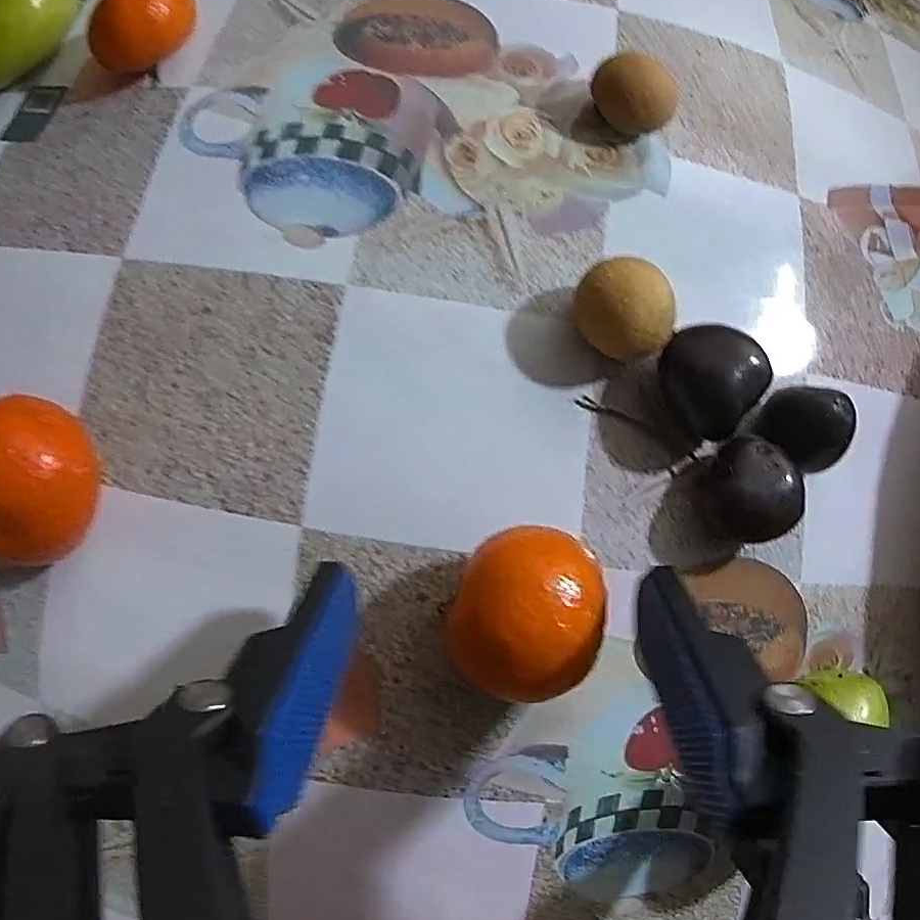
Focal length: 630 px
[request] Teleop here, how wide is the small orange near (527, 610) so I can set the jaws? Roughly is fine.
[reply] Maybe 3 cm.
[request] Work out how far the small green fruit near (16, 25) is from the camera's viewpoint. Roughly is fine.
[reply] Close to 13 cm.
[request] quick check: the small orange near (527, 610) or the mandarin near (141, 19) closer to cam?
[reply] The small orange, by the look of it.
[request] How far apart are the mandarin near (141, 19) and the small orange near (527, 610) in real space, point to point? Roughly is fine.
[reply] Somewhere around 19 cm.
